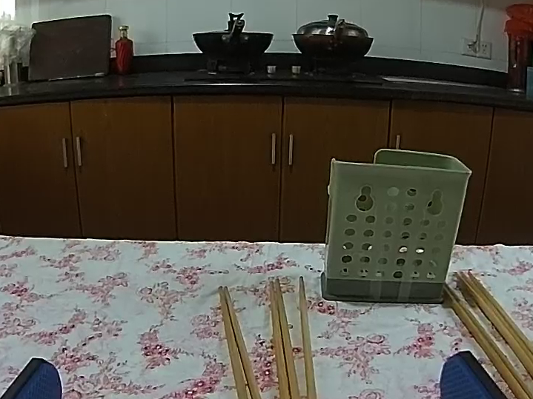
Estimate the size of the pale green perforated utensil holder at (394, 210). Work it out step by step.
Real size ≈ 15.5 cm
Edge pixels: (390, 301), (401, 150)
Apparent size = √((401 - 390)² + (301 - 150)²) = 151 px
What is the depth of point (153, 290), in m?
0.465
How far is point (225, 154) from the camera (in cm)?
157.2
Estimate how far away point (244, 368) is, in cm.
34.8
